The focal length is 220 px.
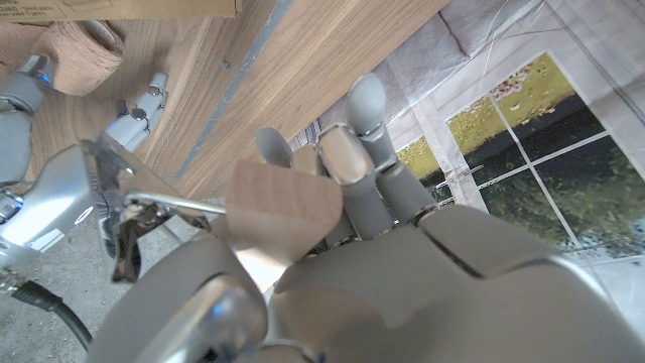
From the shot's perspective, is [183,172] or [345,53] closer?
[345,53]

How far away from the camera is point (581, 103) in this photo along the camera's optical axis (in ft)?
0.94

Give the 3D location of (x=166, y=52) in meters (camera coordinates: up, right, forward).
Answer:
(0.165, -0.203, 0.302)

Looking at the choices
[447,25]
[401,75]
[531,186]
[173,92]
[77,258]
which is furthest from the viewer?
[77,258]

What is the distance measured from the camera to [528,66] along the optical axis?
324mm

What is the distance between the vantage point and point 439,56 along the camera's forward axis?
41.3cm

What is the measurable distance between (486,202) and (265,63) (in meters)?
0.42

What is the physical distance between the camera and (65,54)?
218 millimetres

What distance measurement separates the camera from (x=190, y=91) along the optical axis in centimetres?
37.6

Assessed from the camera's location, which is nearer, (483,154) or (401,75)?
(483,154)

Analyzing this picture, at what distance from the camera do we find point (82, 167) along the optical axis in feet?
0.66

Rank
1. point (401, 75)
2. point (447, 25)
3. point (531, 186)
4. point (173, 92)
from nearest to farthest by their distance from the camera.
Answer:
point (531, 186)
point (173, 92)
point (447, 25)
point (401, 75)

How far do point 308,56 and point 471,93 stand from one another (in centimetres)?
28.6

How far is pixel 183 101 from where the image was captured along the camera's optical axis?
1.278 feet

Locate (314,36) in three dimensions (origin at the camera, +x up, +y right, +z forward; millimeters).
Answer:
(223, -5, 364)

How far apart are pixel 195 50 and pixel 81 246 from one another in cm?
65.9

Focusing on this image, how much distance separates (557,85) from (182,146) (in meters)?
0.67

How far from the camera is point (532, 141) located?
32.1 centimetres

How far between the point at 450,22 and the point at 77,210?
0.57 meters

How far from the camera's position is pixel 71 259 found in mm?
599

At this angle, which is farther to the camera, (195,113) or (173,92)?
(195,113)

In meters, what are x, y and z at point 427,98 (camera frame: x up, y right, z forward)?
(0.157, 0.212, 0.434)

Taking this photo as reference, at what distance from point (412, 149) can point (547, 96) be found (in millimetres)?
199
